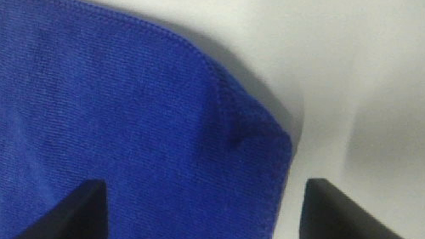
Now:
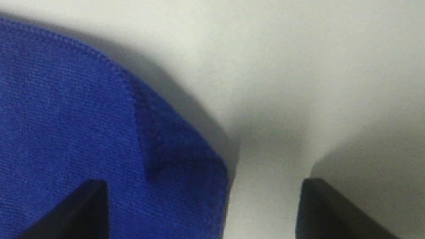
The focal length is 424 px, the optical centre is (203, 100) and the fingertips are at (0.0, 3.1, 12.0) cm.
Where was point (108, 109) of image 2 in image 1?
[181, 88]
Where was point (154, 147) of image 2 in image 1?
[236, 121]
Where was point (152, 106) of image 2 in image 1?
[231, 86]
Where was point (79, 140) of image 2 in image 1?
[150, 116]
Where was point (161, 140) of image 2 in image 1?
[241, 115]
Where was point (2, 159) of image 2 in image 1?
[71, 131]
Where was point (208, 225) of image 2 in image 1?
[269, 195]
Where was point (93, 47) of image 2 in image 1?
[174, 32]
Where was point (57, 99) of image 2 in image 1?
[132, 78]
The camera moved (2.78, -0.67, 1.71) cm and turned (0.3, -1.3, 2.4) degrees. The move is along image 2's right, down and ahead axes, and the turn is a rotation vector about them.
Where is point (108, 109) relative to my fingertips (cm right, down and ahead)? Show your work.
Match in image 1: (181, 88)
Lens distortion: small
Without the rotation = (181, 88) rotated by (-0.3, 1.3, -2.4) degrees = (190, 91)
Shift in x = 190 - 108 = 82 px
Pixels from centre = 190 - 203 = -13 px
Depth = (focal length × move right - pixels from centre × move ahead) / shift = (424 × 2.78 - (-13) × 1.71) / 82 = (1178.72 - (-22.23)) / 82 = 1200.95 / 82 = 14.6 cm
Right of the camera = (x - centre x) × depth / focal length = (108 - 203) × 14.6 / 424 = -3.3 cm
Down from the camera = (y - centre y) × depth / focal length = (109 - 100) × 14.6 / 424 = 0.3 cm
From the fingertips = (right, down, depth) - fingertips = (-3.3, 0.3, 14.6) - (0.0, 3.1, 12.0) = (-3.3, -2.8, 2.6) cm
Is that point where the fingertips would close? no
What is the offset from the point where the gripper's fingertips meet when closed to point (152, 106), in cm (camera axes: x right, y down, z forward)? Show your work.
Match in image 1: (231, 86)
Lens distortion: small
Without the rotation = (231, 86) rotated by (-0.3, 1.3, -2.4) degrees = (240, 87)
Shift in x = 240 - 152 = 88 px
Pixels from centre = 240 - 203 = 37 px
Depth = (focal length × move right - pixels from centre × move ahead) / shift = (424 × 2.78 - 37 × 1.71) / 88 = (1178.72 - 63.27) / 88 = 1115.45 / 88 = 12.7 cm
Right of the camera = (x - centre x) × depth / focal length = (152 - 203) × 12.7 / 424 = -1.5 cm
Down from the camera = (y - centre y) × depth / focal length = (106 - 100) × 12.7 / 424 = 0.2 cm
From the fingertips = (right, down, depth) - fingertips = (-1.5, 0.2, 12.7) - (0.0, 3.1, 12.0) = (-1.5, -2.9, 0.7) cm
Is that point where the fingertips would close? no
